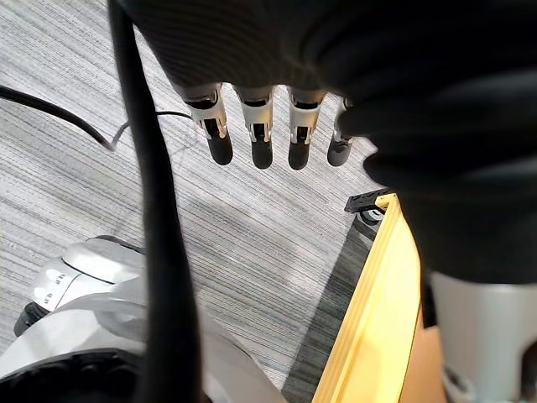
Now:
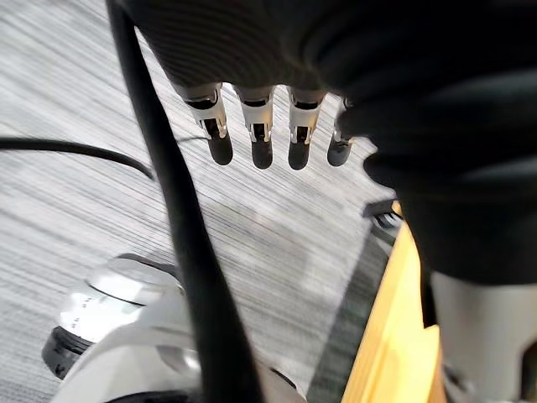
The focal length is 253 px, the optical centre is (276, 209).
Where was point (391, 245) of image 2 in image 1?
[372, 239]
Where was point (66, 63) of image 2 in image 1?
[50, 38]
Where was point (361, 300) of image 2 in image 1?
[340, 293]
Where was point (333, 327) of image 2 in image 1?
[313, 319]
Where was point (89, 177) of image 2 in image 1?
[68, 156]
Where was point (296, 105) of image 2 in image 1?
on the gripper
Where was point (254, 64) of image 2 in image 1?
on the gripper
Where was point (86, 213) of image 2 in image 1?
[64, 193]
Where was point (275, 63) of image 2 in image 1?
on the gripper
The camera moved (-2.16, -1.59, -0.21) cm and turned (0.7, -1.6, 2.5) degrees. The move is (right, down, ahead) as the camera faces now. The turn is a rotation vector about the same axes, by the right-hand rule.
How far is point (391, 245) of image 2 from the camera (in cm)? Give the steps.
Match in image 1: (372, 239)
Lens distortion: small
Corrected for the turn = (372, 239) rotated by (-0.7, 1.6, -2.5) degrees = (382, 238)
Shift in x = 382 − 391 = -9 px, too small to triangulate
Depth ≈ 79.4 cm
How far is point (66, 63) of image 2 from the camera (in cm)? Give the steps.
Match in image 1: (50, 38)
Lens distortion: small
Corrected for the turn = (50, 38) rotated by (-0.7, 1.6, -2.5) degrees = (57, 56)
Shift in x = 57 − 66 = -9 px, too small to triangulate
Depth ≈ 53.4 cm
